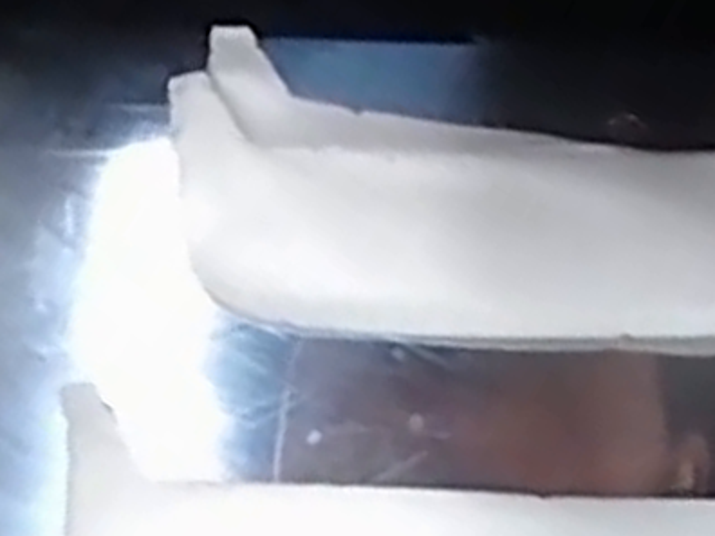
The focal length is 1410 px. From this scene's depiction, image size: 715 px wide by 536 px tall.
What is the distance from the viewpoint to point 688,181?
0.308 m

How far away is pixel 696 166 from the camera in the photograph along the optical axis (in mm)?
309

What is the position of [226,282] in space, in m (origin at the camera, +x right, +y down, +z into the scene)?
(-0.028, 0.003, 0.304)

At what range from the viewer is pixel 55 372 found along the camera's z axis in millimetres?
304

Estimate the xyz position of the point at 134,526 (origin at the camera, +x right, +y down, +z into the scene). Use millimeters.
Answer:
(-45, 53, 286)

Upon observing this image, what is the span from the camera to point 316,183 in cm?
30.8

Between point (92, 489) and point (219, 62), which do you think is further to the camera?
point (219, 62)

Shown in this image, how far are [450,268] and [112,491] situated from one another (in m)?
0.085

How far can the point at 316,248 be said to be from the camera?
30.4 centimetres

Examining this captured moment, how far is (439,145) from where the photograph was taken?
1.026 feet

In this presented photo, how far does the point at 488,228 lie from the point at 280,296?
4.7 cm

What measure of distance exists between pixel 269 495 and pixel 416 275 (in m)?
0.056

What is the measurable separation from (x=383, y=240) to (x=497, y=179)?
28mm

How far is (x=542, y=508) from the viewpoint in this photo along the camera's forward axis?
0.289 metres

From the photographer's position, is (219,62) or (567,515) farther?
(219,62)

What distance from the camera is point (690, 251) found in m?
0.302

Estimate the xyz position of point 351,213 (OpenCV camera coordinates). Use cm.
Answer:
(-0.1, -1.2, 30.6)

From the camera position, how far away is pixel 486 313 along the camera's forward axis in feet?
0.989

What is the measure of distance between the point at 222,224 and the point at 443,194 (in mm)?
48

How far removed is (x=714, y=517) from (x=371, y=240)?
9.1cm
